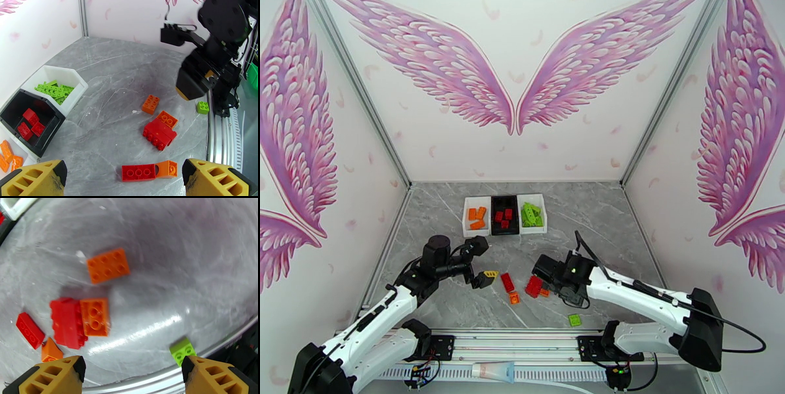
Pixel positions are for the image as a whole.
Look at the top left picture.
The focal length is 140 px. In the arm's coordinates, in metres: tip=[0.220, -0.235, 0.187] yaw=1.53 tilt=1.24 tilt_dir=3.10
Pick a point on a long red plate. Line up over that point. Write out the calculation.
Long red plate: pixel (139, 172)
Where the gripper would land: (126, 190)
Offset right in the picture ≈ 0.024 m
Offset up in the picture ≈ 0.035 m
Picture right, in the arm's axes = (cos(yaw), sin(yaw)) = (cos(1.53), sin(1.53)) = (0.041, 0.999)
Picture up, in the arm's axes = (-sin(yaw), cos(yaw)) = (-0.999, 0.041)
Move = offset right × picture right + offset up × picture up = 0.024 × (0.041, 0.999) + 0.035 × (-0.999, 0.041) = (-0.034, 0.025) m
New position = tip + move = (0.220, -0.235) + (-0.034, 0.025) = (0.186, -0.210) m
Distance to move = √((-0.034)² + 0.025²) = 0.042 m
Lined up before the move (within 0.02 m)? 0.042 ≥ 0.02, so no
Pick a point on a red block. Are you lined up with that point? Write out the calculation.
Red block: pixel (158, 134)
Where the gripper would land: (126, 190)
Offset right in the picture ≈ 0.068 m
Offset up in the picture ≈ 0.112 m
Picture right, in the arm's axes = (cos(yaw), sin(yaw)) = (cos(1.53), sin(1.53)) = (0.041, 0.999)
Picture up, in the arm's axes = (-sin(yaw), cos(yaw)) = (-0.999, 0.041)
Move = offset right × picture right + offset up × picture up = 0.068 × (0.041, 0.999) + 0.112 × (-0.999, 0.041) = (-0.109, 0.073) m
New position = tip + move = (0.220, -0.235) + (-0.109, 0.073) = (0.111, -0.162) m
Distance to move = √((-0.109)² + 0.073²) = 0.131 m
Lined up (within 0.02 m)? 0.131 ≥ 0.02, so no
